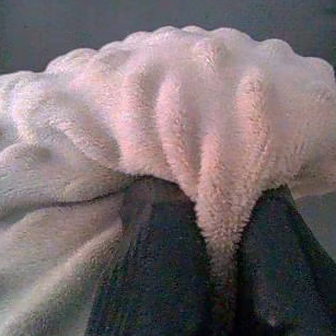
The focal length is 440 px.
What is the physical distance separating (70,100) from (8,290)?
45mm

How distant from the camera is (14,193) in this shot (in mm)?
102

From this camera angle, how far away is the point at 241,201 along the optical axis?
0.239 ft

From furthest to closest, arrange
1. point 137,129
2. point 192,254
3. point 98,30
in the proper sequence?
point 98,30, point 137,129, point 192,254

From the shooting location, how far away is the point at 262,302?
6.2 centimetres

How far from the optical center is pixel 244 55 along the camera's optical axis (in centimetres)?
10.5

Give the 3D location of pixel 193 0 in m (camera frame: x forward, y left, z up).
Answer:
(0.518, -0.030, 0.202)

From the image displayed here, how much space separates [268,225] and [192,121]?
0.025 m

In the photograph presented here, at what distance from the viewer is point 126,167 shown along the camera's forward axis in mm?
89

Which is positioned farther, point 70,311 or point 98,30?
point 98,30

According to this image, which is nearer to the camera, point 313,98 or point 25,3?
point 313,98

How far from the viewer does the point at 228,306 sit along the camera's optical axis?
7.1 centimetres

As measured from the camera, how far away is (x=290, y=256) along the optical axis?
0.213ft

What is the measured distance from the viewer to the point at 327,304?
0.061m

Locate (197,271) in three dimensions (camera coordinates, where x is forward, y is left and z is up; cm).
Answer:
(6.4, -0.4, -1.5)

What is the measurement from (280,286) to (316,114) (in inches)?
1.60

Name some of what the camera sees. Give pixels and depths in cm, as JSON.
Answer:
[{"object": "pillow", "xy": [193, 110], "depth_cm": 8.4}]

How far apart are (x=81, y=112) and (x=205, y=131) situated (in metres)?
0.032
